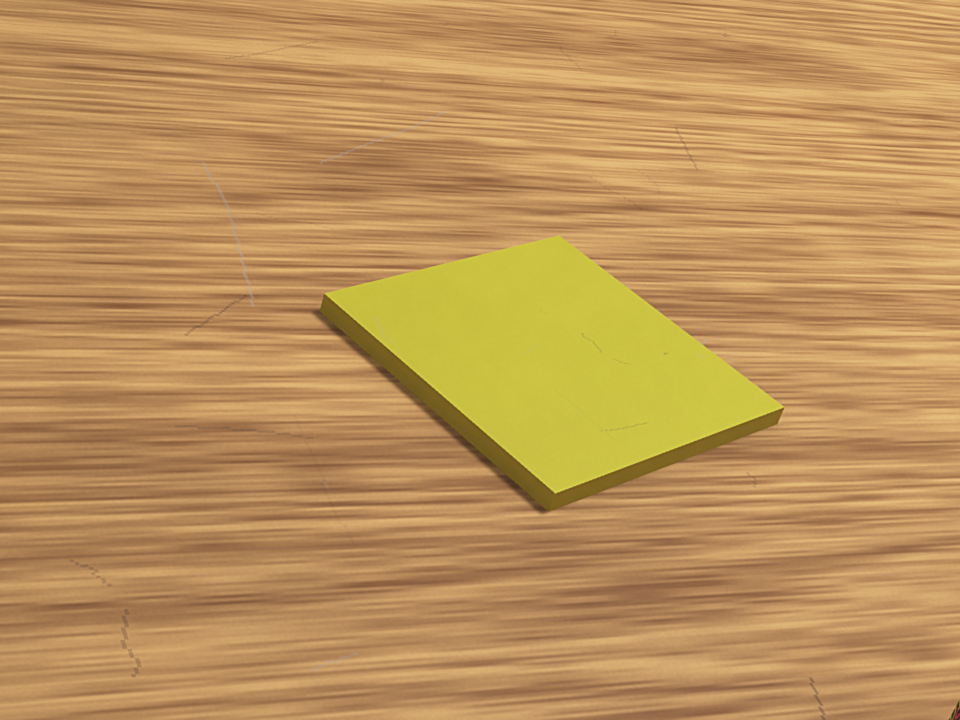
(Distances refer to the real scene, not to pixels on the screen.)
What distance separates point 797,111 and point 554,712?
274 millimetres

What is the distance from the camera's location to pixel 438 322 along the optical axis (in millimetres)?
392

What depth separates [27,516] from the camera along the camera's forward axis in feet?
1.042

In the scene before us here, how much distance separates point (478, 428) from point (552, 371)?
29 mm

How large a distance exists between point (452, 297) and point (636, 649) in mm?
100

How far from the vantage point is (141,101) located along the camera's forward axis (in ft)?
1.463

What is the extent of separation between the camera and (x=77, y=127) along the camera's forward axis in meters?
0.428

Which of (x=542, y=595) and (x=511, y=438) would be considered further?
(x=511, y=438)

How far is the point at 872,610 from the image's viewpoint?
1.171 ft

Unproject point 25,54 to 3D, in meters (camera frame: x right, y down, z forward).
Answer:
(-0.105, -0.071, 0.450)

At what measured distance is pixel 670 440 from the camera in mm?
378

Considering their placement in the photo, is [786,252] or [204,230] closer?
[204,230]

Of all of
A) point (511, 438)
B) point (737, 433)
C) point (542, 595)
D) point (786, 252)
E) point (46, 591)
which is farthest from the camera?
point (786, 252)

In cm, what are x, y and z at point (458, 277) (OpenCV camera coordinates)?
(-0.5, -1.7, 40.9)

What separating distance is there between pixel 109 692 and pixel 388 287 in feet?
0.430

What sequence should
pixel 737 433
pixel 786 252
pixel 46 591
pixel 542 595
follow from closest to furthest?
pixel 46 591 → pixel 542 595 → pixel 737 433 → pixel 786 252

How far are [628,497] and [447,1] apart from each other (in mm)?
219

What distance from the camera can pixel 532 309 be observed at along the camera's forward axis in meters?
0.406

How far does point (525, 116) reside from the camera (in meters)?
0.493

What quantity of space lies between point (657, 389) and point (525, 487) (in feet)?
0.153

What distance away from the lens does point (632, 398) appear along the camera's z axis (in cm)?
38.7

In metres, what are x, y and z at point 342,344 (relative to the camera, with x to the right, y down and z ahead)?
(-0.027, -0.003, 0.384)
